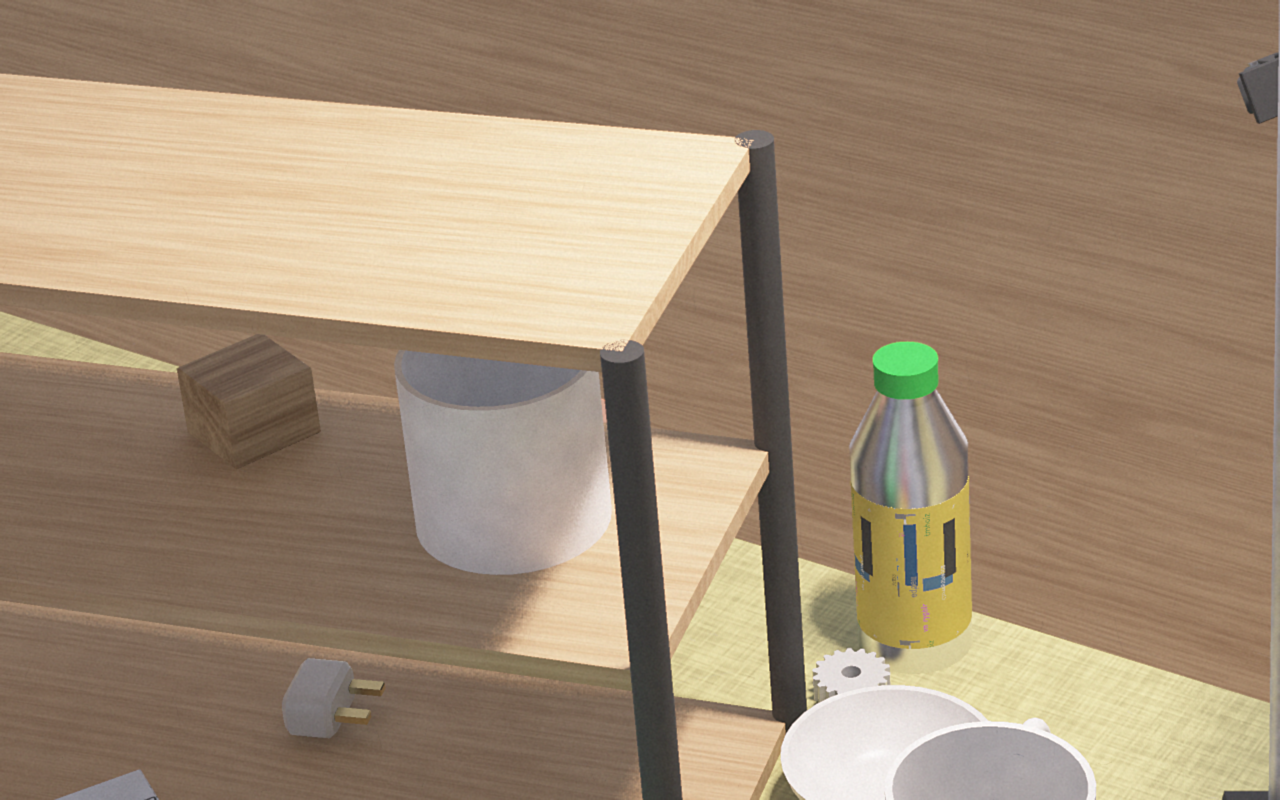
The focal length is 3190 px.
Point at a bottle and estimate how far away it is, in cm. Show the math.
Position in the image: (911, 518)
Opposite edges: (852, 509), (968, 505)
Size in the image = √((968 − 852)² + (509 − 505)²) = 116 px
Physical size ≈ 5.4 cm
Distance from the camera = focal length × physical size ÷ size in the image = 3190 × 5.4 ÷ 116 = 148.5 cm
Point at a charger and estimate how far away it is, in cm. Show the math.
Position in the image: (325, 698)
Opposite edges: (291, 684), (367, 722)
Size in the image = √((367 − 291)² + (722 − 684)²) = 85 px
Physical size ≈ 4.1 cm
Distance from the camera = focal length × physical size ÷ size in the image = 3190 × 4.1 ÷ 85 = 153.9 cm
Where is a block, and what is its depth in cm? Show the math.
Position in the image: (249, 400)
Opposite edges: (227, 347), (271, 452)
Size in the image = √((271 − 227)² + (452 − 347)²) = 114 px
Physical size ≈ 5.3 cm
Distance from the camera = focal length × physical size ÷ size in the image = 3190 × 5.3 ÷ 114 = 148.3 cm
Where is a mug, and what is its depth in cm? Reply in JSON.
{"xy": [503, 461], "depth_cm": 132.0}
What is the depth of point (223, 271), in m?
1.279
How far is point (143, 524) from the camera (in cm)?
140.4
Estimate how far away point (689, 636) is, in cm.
157.7
